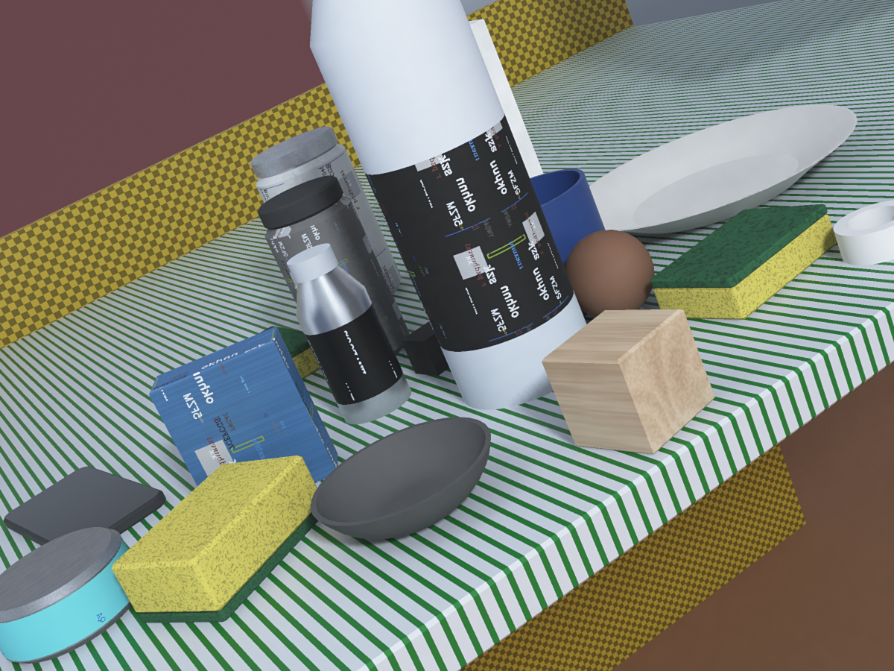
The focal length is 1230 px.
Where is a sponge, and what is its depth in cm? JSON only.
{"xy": [745, 262], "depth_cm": 71.1}
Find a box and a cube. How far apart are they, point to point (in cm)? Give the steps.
Box: at (243, 409), depth ~ 71.7 cm
Cube: at (629, 379), depth ~ 58.9 cm
Gap across the image ~ 20.8 cm
Depth gap = 71.7 - 58.9 = 12.8 cm
Distance = sqrt(gap across the image**2 + depth gap**2) = sqrt(20.8**2 + 12.8**2) = 24.4 cm
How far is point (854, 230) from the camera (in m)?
0.71
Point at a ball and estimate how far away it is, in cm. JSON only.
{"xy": [610, 272], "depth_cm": 75.2}
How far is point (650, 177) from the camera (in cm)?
101.5
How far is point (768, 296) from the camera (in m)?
0.72
